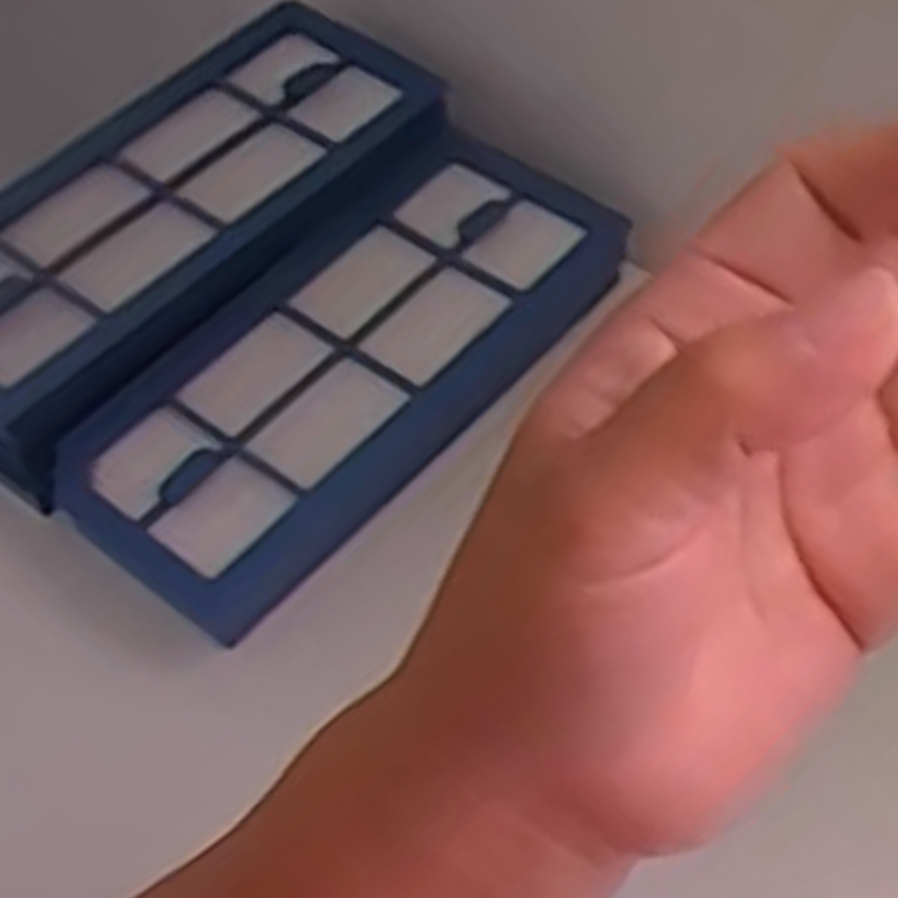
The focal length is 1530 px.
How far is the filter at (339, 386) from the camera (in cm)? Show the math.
Edges: (124, 569), (547, 175)
Real span ≈ 19.6 cm
Span in pixels = √((547 - 124)² + (569 - 175)²) = 578 px
Depth = focal length × real span / span in pixels = 1530 × 19.6 / 578 = 51.9 cm
